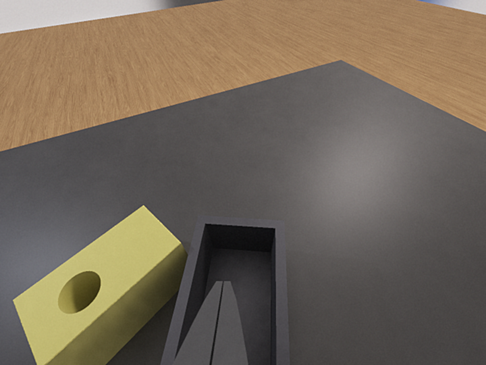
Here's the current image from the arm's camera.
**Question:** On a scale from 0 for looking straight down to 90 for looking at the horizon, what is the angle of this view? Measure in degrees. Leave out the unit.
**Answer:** 40

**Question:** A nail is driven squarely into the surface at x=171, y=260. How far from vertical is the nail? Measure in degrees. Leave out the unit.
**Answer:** 90

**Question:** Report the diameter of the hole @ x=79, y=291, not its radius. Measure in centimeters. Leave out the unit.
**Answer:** 2.8

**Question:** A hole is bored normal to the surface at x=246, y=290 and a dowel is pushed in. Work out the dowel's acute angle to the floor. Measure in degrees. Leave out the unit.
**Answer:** 90

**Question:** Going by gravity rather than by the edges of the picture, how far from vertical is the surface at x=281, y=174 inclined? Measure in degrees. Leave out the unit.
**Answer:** 90

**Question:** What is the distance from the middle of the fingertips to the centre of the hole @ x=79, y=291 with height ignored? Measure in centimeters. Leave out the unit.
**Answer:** 10.6

